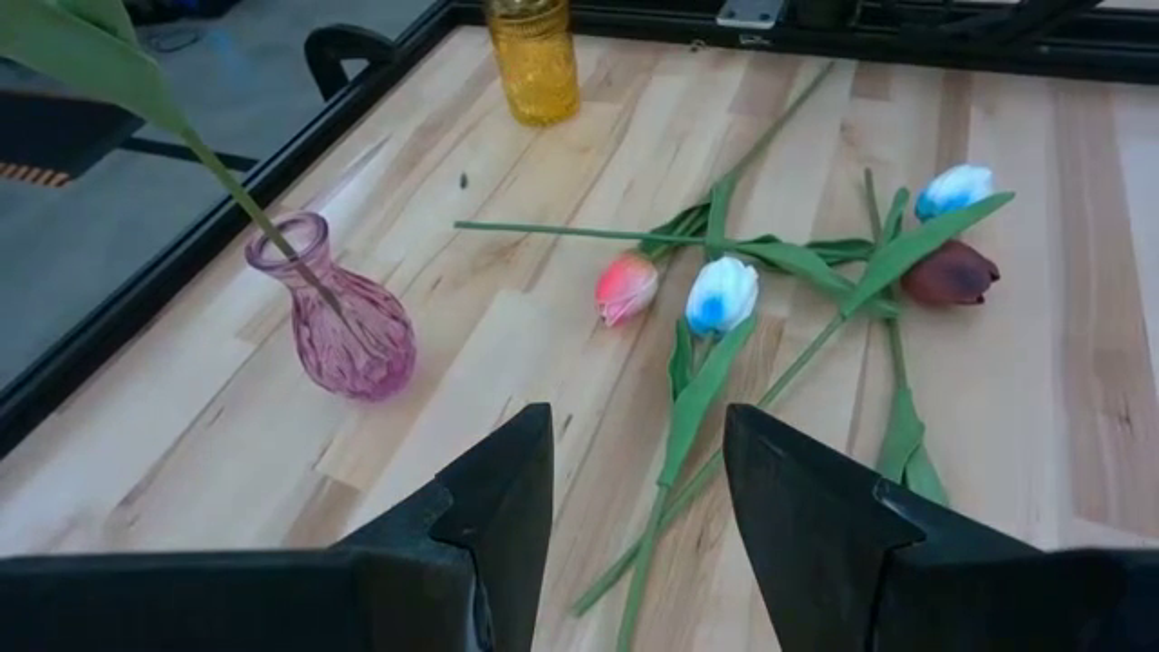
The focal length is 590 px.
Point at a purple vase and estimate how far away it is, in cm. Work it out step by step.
Position in the image: (355, 346)
Endpoints: (289, 216), (385, 397)
Span in pixels = √((385 - 289)² + (397 - 216)²) = 205 px
Physical span ≈ 10.7 cm
Distance = focal length · physical span / span in pixels = 590 · 10.7 / 205 = 30.8 cm
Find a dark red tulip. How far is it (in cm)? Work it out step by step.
Position in the image: (951, 278)
Endpoints: (923, 259), (982, 301)
Span in pixels = √((982 - 923)² + (301 - 259)²) = 72 px
Physical span ≈ 3.7 cm
Distance = focal length · physical span / span in pixels = 590 · 3.7 / 72 = 30.3 cm
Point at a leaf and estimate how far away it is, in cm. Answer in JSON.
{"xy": [701, 390], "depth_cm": 29.8}
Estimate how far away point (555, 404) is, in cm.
32.5
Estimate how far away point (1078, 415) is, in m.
0.29
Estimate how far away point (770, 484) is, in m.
0.08
